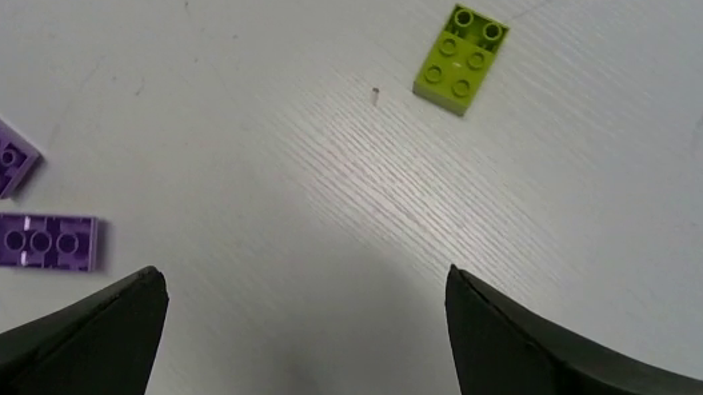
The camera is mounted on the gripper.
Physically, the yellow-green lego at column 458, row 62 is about 5.0 centimetres in length.
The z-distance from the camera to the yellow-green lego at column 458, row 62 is 27.0 centimetres.
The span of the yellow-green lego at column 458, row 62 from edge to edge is 3.0 centimetres.
